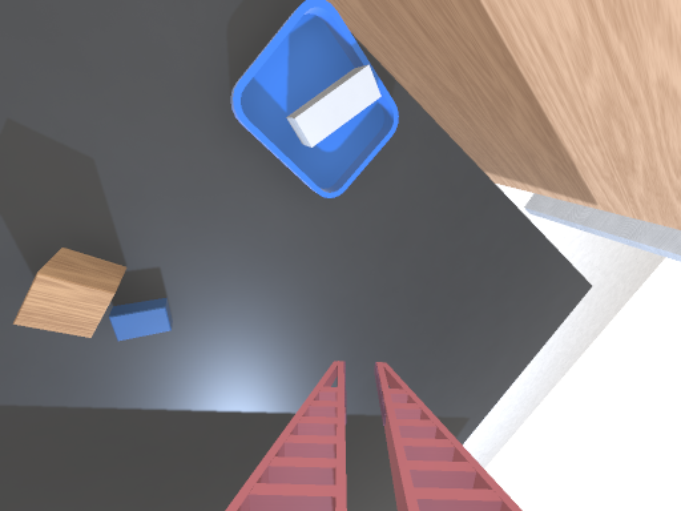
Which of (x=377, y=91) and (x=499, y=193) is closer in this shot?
(x=377, y=91)

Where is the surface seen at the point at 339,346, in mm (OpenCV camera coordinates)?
(-1, 134, 413)

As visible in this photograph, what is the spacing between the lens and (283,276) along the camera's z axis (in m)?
0.323

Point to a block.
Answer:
(141,318)

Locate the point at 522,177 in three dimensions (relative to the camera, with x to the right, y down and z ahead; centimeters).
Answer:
(54.1, -23.2, 83.6)

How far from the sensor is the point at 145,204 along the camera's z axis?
238 millimetres

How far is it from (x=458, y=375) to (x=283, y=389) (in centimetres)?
39.8

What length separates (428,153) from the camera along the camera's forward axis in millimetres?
333

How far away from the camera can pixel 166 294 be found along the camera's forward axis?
0.911ft

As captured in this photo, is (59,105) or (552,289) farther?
(552,289)

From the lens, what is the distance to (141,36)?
19.5cm

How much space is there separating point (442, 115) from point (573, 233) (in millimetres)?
2002

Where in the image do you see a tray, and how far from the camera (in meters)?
[299,83], 0.244 meters

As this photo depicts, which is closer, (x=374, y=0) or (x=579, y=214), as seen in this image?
(x=374, y=0)

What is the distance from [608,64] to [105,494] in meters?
0.839

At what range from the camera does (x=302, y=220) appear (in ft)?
0.994

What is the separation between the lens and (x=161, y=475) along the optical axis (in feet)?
1.238

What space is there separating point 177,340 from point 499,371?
71.0 centimetres

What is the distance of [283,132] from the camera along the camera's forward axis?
0.255 meters
